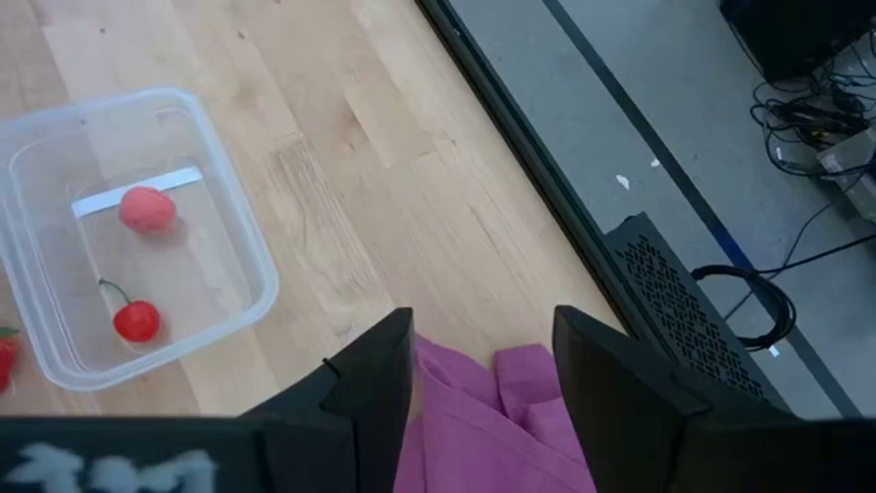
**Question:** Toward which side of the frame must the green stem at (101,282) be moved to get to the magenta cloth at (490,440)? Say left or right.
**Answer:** Right.

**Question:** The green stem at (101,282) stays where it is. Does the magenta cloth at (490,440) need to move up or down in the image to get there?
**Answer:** Up.

